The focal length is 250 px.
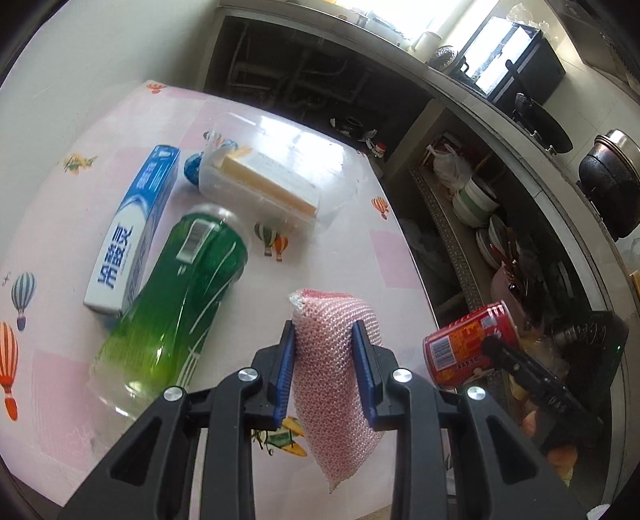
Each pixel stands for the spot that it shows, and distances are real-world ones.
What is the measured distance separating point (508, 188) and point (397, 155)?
0.622 meters

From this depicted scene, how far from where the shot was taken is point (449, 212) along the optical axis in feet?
2.702

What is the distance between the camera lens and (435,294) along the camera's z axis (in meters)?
1.098

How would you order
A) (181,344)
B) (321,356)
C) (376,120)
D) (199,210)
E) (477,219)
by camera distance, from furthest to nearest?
1. (376,120)
2. (477,219)
3. (199,210)
4. (181,344)
5. (321,356)

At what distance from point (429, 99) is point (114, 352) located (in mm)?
1356

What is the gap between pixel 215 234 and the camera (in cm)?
16.6

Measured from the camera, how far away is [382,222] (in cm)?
38.5

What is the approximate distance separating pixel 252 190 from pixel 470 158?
113.4 centimetres

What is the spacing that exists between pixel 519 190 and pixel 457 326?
1.179 m

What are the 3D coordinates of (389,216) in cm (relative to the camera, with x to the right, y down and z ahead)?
(11.8, -7.4, 40.5)

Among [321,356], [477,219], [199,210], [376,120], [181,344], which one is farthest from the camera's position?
[376,120]

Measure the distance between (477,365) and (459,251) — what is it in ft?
2.082

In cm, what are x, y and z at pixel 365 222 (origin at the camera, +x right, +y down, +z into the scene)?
(6.8, -5.6, 36.4)

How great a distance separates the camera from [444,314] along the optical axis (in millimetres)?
767

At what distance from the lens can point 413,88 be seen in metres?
1.064

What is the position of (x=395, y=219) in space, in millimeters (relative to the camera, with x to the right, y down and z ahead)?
(130, -70, 409)

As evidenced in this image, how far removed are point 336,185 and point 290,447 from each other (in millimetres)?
361

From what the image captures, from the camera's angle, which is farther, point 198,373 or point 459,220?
point 459,220

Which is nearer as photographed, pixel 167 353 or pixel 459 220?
pixel 167 353

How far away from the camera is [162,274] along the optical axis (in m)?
0.139

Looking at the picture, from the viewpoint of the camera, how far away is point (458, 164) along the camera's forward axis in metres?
0.854

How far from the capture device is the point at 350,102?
121.7 centimetres
